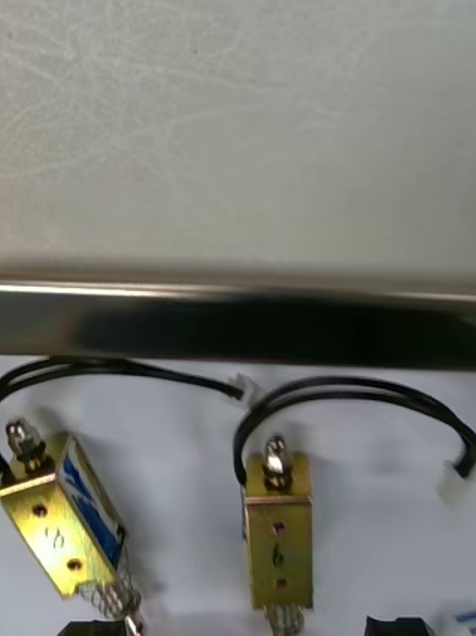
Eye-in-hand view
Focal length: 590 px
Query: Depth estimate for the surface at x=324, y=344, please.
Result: About 8.4 cm.
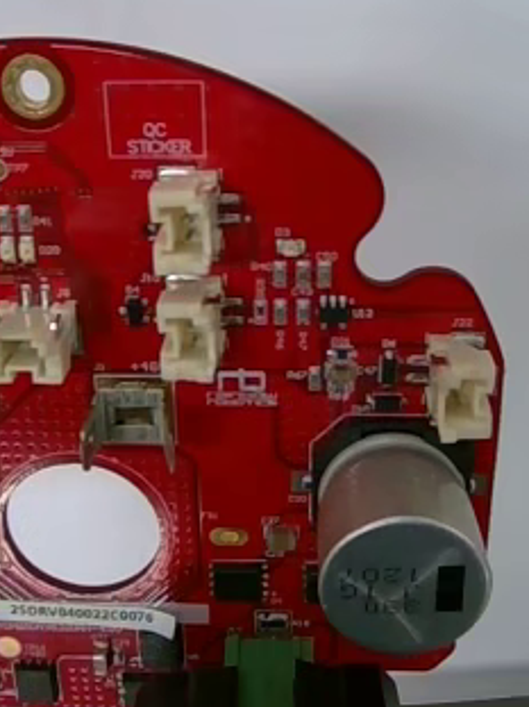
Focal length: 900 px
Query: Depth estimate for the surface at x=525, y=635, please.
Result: About 21.3 cm.
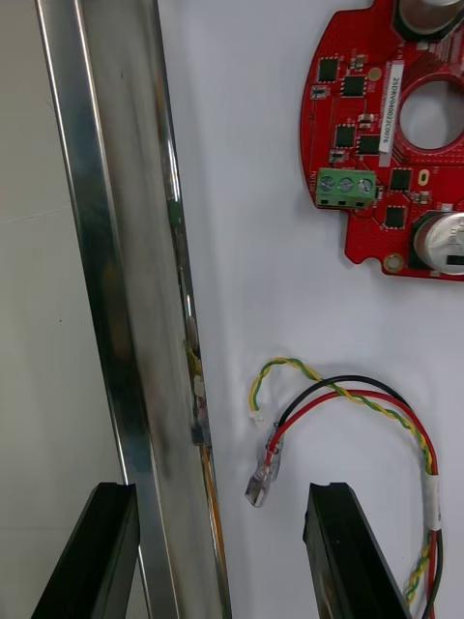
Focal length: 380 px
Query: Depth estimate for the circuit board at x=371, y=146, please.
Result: About 11.0 cm.
